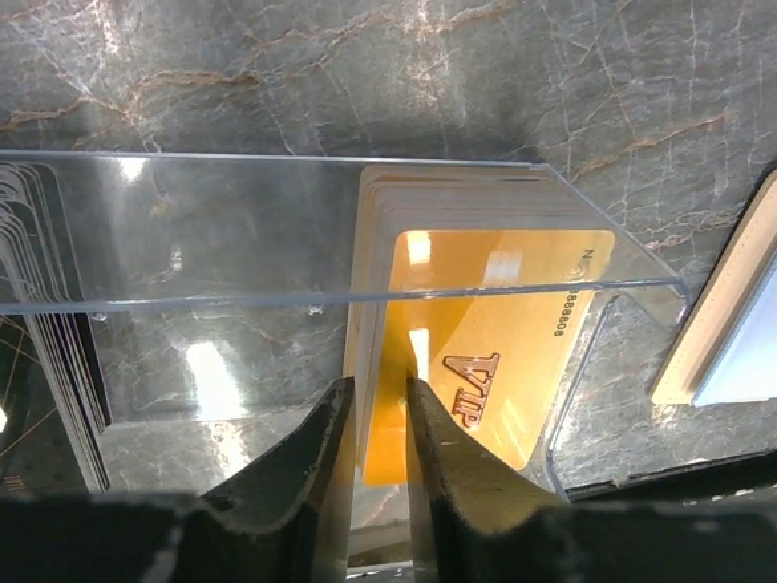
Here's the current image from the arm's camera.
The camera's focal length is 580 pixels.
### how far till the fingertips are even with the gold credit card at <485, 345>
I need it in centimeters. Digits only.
0.8

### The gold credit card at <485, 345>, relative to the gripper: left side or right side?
right

